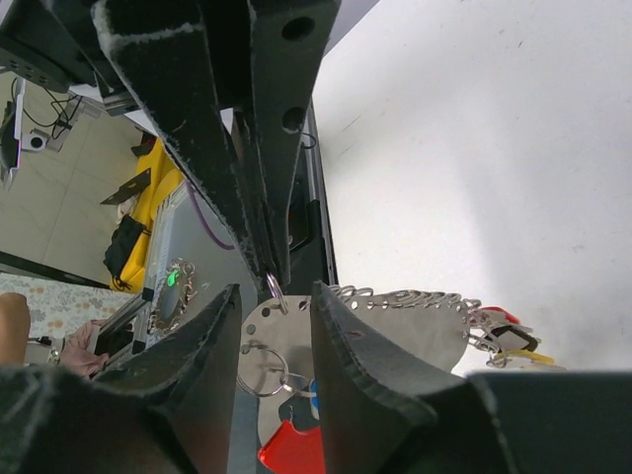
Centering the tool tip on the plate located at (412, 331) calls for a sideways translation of 7.1cm right.
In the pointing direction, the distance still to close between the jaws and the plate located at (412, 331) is 2.4cm.
